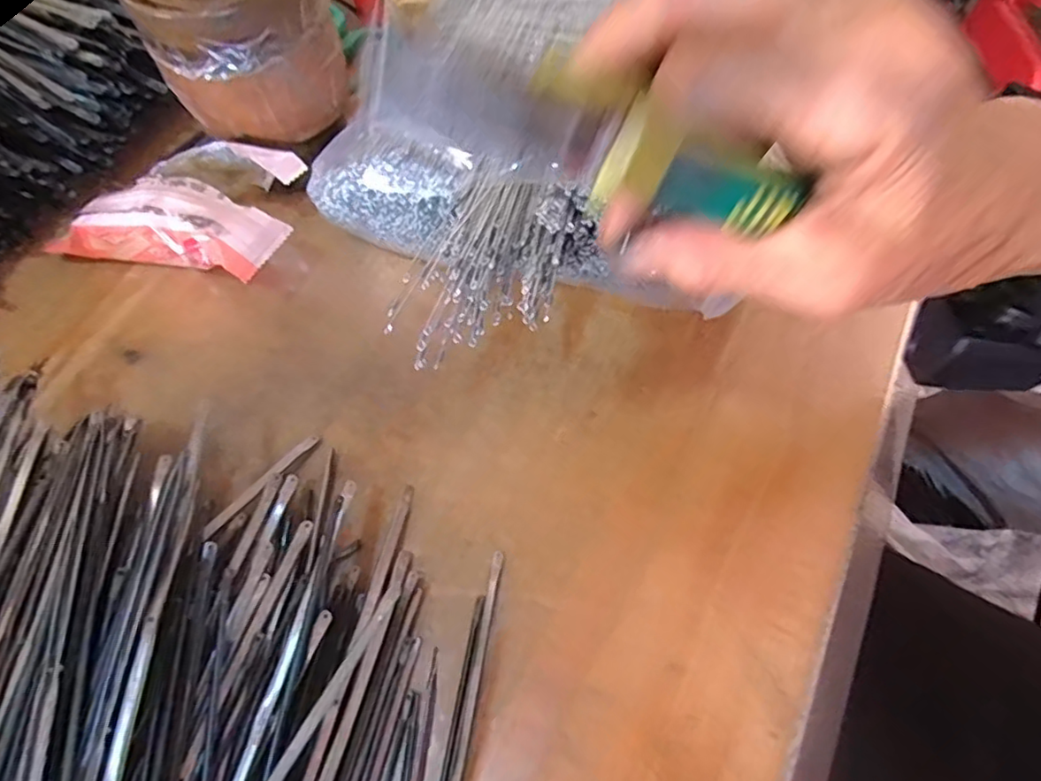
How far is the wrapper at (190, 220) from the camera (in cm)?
31.4
